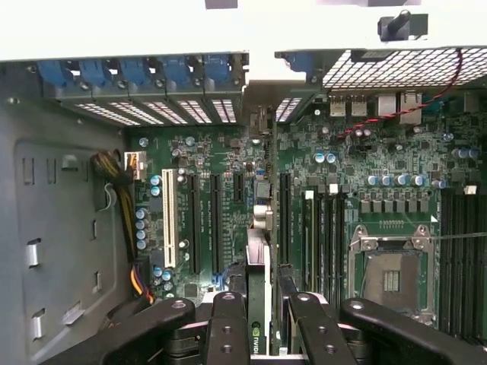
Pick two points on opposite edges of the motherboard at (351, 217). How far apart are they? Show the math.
True size ≈ 30.5 cm
Opposite edges: (137, 217), (480, 217)
Size in pixels = 480 - 137 = 343 px
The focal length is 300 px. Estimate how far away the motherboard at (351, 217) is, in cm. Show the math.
Depth = focal length · true size / size in pixels = 300 · 30.5 / 343 = 26.7 cm
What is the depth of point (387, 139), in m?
0.262
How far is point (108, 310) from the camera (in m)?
0.231
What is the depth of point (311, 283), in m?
0.267
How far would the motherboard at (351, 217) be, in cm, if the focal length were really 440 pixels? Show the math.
Depth = focal length · true size / size in pixels = 440 · 30.5 / 343 = 39.1 cm
